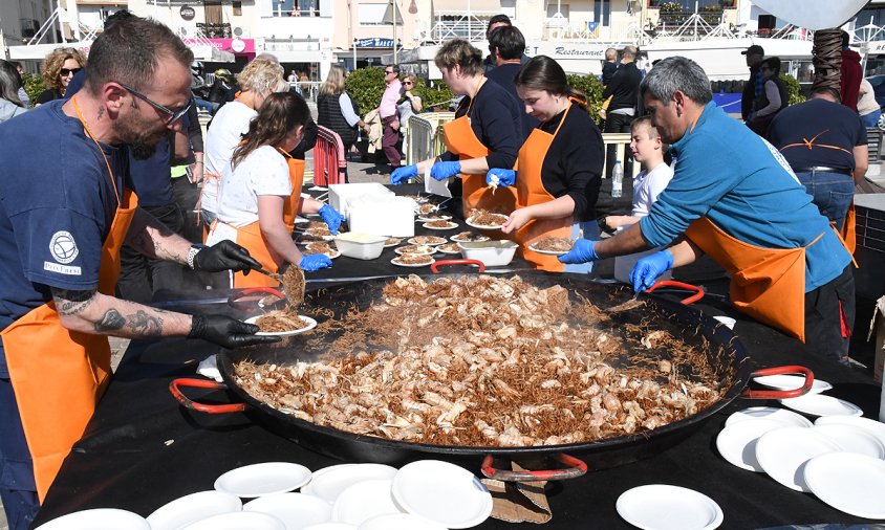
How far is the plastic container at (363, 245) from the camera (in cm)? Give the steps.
Edge pixels: (333, 239), (384, 247)
True size ≈ 27.8 cm
Size in the image = sqrt((384 - 333)^2 + (247 - 239)^2) = 52 px
Focal length ≈ 670 px
Depth = focal length * true size / size in the image = 670 * 27.8 / 52 = 358.2 cm
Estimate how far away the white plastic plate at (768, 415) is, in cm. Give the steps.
Edge pixels: (725, 421), (812, 422)
True size ≈ 22.7 cm
Size in the image = sqrt((812 - 725)^2 + (422 - 421)^2) = 87 px
Depth = focal length * true size / size in the image = 670 * 22.7 / 87 = 174.8 cm
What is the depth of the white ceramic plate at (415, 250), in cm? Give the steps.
Edge pixels: (394, 249), (436, 250)
True size ≈ 23.1 cm
Size in the image = sqrt((436 - 394)^2 + (250 - 249)^2) = 42 px
Depth = focal length * true size / size in the image = 670 * 23.1 / 42 = 368.5 cm
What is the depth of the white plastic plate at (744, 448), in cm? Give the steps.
Edge pixels: (764, 418), (741, 469)
True size ≈ 13.5 cm
Size in the image = sqrt((764 - 741)^2 + (469 - 418)^2) = 56 px
Depth = focal length * true size / size in the image = 670 * 13.5 / 56 = 161.5 cm
